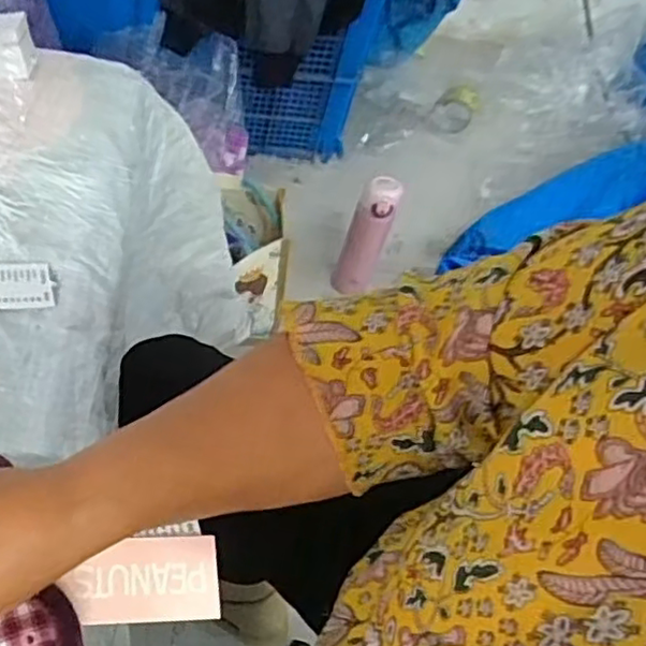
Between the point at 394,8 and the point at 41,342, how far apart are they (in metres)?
1.369

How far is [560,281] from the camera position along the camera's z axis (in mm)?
297

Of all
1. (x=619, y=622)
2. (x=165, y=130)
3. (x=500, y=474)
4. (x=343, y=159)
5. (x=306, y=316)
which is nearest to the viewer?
(x=619, y=622)

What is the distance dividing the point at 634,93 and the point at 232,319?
3.744 ft

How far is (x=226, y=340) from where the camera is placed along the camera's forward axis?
92.6cm

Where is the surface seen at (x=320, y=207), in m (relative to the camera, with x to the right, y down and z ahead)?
(-0.024, -0.224, 1.485)

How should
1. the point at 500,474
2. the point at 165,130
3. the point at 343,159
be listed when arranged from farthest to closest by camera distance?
the point at 343,159 > the point at 165,130 > the point at 500,474

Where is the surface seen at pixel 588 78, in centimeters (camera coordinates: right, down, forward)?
(51.2, -48.5, 169.8)

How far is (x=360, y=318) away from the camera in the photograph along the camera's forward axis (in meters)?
0.343

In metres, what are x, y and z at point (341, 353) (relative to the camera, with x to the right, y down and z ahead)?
(0.006, 0.016, 0.333)

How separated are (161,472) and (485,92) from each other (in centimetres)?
157.1

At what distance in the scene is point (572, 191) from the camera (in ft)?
4.801

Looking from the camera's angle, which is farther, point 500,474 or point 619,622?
point 500,474

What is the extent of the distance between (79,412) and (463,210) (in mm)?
1193

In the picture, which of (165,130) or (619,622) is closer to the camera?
(619,622)

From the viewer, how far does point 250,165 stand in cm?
143.5

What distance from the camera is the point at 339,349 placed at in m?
0.333

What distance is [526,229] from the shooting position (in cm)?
141.8

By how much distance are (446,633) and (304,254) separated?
4.080 ft

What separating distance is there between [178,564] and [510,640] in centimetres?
16.9

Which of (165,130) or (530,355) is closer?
(530,355)

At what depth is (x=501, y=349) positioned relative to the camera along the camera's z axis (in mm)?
309

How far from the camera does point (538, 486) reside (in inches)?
10.55
